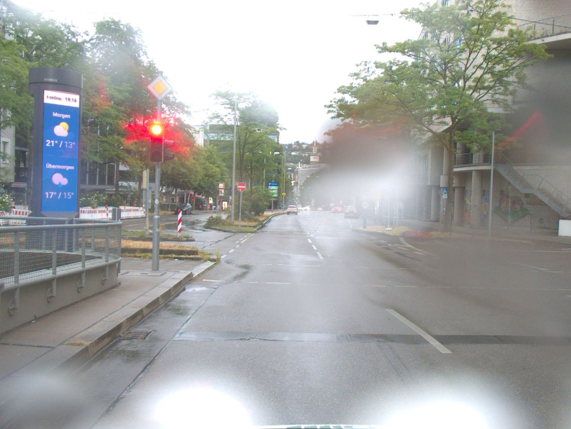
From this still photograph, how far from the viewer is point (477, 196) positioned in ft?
150

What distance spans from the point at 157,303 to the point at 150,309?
1.98 feet

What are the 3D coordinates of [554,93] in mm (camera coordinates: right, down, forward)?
(19603, -8441, 41472)

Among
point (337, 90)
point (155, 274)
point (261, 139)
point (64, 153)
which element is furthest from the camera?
point (261, 139)

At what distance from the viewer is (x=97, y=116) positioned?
49491mm

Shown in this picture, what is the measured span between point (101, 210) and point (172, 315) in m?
45.0

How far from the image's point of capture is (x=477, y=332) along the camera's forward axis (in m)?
7.59

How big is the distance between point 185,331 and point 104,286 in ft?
8.86

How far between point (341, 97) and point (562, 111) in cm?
1621

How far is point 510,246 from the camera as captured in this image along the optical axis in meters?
28.2

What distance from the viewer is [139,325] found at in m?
7.83

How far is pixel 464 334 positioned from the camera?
24.8ft

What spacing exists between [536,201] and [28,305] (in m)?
40.8

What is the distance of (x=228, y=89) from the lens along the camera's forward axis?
155 ft

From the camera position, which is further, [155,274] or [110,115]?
[110,115]

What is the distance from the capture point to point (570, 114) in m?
41.8

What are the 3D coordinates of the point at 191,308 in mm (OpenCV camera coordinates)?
(-1486, 1413, 9161)

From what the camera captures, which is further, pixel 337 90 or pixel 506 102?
pixel 337 90

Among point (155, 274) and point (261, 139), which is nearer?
point (155, 274)

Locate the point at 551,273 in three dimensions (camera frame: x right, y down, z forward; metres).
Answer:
(7.28, 1.53, 15.56)

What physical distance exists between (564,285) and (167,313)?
9.12m

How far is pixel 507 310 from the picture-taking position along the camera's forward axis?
30.8 feet

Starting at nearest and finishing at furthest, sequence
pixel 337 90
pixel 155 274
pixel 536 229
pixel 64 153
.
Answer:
pixel 155 274 → pixel 64 153 → pixel 536 229 → pixel 337 90
